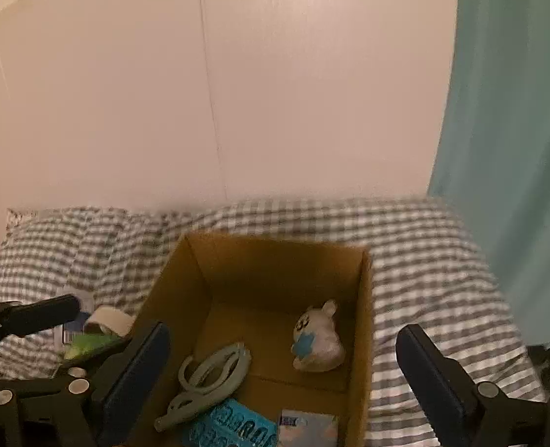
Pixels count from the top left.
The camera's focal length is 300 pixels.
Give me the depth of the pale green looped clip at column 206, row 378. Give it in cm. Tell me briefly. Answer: 27.3 cm, roughly.
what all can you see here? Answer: an open cardboard box holding a small toy with ears, a pale looped item, a blue printed packet and another small packet, plus a checked cloth, a few items beside the box, a plain wall and a blue-green curtain.
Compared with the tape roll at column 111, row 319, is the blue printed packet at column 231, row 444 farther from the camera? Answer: no
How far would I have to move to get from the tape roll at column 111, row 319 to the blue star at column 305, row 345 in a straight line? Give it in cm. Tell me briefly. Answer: About 21.2 cm apart.
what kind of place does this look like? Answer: on a bed by a wall
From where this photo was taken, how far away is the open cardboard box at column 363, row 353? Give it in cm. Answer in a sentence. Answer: Its depth is about 19.5 cm.
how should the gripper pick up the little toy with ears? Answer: gently, without squeezing hard
